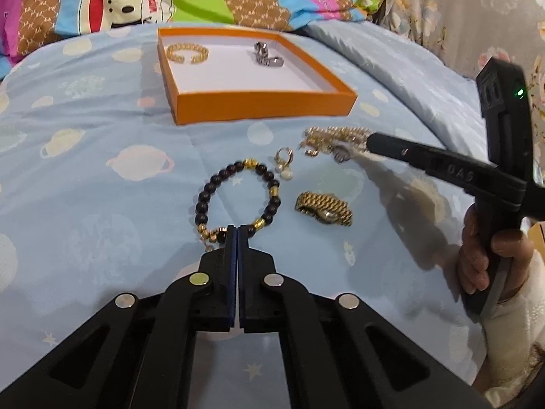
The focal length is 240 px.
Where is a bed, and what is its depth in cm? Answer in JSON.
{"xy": [61, 228], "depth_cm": 12.2}
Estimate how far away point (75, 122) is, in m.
0.184
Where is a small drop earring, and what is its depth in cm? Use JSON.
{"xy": [284, 162], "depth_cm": 19.3}
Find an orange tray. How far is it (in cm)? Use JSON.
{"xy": [260, 103], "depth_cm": 21.1}
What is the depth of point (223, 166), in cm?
18.3
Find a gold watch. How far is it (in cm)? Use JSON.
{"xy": [323, 215], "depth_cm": 16.0}
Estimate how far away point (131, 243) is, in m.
0.129
